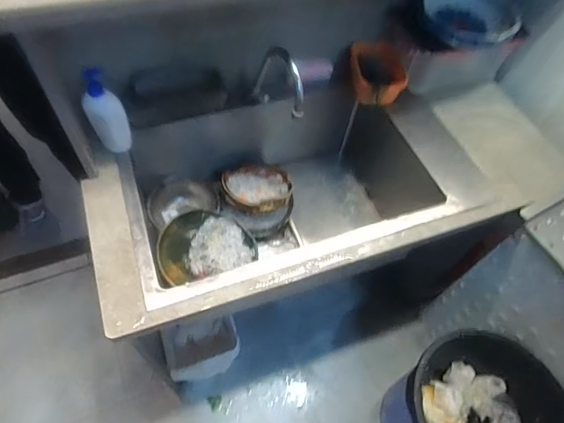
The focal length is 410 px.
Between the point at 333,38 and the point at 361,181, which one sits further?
the point at 361,181

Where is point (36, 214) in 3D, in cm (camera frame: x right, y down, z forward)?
(-121.9, 1.3, 195.9)

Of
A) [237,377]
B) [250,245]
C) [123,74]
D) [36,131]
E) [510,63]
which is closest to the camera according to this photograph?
[123,74]

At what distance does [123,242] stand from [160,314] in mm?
192

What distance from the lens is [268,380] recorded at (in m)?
1.632

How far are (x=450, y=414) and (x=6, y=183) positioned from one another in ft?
6.760

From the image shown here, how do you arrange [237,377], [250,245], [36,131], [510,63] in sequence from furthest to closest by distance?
[36,131] > [237,377] > [510,63] > [250,245]

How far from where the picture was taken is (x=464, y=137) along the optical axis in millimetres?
1220

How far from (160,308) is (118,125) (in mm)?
475

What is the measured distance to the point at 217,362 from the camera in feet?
4.574

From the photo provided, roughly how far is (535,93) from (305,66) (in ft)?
2.495

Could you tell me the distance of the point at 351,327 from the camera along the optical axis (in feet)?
5.731

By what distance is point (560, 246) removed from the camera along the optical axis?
3.604 feet

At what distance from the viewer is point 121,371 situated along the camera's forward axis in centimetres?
156.5

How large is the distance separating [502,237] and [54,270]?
179.0 cm

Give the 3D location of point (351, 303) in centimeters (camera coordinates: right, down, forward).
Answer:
(28.7, 38.1, 169.7)

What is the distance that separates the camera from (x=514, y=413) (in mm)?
1346

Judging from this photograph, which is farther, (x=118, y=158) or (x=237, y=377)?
(x=237, y=377)

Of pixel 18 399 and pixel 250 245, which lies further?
pixel 18 399

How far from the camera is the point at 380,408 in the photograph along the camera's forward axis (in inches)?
63.68

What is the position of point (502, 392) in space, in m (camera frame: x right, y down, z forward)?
(0.725, 0.597, 1.370)

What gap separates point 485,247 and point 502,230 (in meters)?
0.119

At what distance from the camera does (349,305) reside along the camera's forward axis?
1.695m
